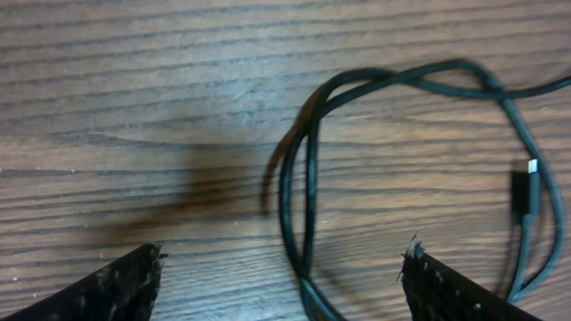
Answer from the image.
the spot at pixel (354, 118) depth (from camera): 0.139 metres
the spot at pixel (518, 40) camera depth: 0.158 metres
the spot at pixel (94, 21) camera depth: 0.115 metres
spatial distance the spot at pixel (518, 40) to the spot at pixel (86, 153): 0.222 metres
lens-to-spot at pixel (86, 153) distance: 0.115 metres
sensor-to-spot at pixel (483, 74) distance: 0.153 metres
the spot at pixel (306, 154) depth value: 0.134 metres
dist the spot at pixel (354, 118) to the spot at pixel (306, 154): 0.030 metres
